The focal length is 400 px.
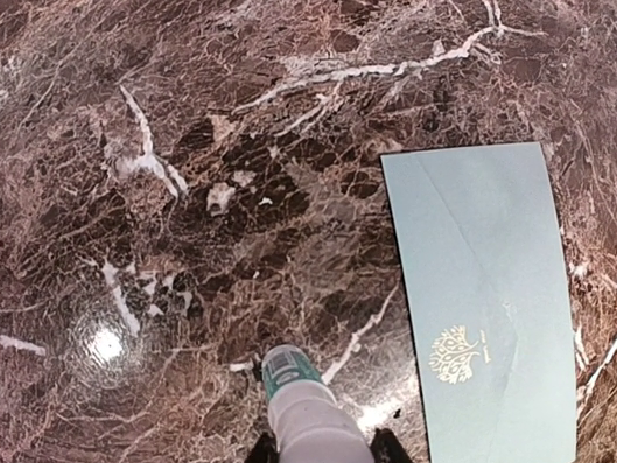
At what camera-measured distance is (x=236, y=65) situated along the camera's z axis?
7.81 inches

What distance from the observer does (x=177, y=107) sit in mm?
192

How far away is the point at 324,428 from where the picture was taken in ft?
0.276

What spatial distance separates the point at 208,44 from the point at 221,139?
0.056 meters

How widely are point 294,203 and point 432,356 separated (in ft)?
0.349

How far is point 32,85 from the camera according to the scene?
7.12 inches

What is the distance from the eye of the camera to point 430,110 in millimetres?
212

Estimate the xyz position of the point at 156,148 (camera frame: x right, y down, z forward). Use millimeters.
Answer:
(-76, -41, 188)

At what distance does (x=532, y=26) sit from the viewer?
0.233 metres

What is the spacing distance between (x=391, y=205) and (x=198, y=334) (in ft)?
0.375

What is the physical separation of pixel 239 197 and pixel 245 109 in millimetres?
46

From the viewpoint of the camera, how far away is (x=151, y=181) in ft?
0.612

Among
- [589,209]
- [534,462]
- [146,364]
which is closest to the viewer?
[146,364]

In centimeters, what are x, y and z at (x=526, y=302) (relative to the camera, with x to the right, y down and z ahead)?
(12.7, 4.1, 20.8)

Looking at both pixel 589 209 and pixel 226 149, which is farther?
pixel 589 209

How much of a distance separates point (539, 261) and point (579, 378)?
90 millimetres

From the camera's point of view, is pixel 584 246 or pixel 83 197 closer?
pixel 83 197

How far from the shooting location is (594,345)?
0.705 ft

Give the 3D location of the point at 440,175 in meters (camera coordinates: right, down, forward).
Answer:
(0.069, -0.030, 0.203)

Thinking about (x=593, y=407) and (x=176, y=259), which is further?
(x=593, y=407)

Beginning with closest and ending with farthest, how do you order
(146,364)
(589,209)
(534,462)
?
(146,364), (534,462), (589,209)

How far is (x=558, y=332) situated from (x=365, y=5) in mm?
232

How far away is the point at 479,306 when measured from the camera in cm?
20.3
